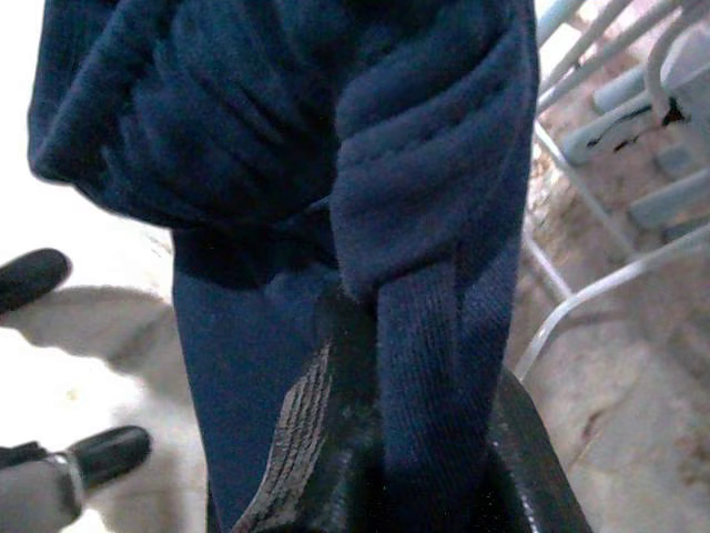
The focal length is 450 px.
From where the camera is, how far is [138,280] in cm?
69.3

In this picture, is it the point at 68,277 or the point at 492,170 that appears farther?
the point at 68,277

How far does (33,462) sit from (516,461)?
45.3 cm

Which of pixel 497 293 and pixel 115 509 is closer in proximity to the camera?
pixel 497 293

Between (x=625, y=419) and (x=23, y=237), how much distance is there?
44.17 inches

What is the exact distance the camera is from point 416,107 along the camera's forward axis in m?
0.060

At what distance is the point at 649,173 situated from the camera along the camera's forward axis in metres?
1.108

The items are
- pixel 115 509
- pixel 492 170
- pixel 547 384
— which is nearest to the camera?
pixel 492 170

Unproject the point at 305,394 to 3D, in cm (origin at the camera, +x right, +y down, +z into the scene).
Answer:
(-0.7, 1.9, 6.3)

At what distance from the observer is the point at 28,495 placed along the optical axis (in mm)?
351

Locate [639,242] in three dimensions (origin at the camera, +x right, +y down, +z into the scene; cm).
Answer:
(65.8, -4.3, 102.7)

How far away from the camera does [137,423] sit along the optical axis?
64.4 cm

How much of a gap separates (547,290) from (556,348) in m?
0.117

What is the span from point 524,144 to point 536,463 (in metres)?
0.041

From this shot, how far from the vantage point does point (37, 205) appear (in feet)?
2.210

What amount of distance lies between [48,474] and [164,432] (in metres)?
0.288

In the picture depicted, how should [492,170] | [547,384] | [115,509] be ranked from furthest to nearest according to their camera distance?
[547,384], [115,509], [492,170]

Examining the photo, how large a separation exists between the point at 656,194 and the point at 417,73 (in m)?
1.170

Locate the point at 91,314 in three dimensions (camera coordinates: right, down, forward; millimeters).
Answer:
(-396, 81, 663)

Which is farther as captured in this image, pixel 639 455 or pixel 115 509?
pixel 639 455

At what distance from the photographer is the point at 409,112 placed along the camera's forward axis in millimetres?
60

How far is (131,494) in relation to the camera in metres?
0.618

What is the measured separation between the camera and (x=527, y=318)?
884 millimetres
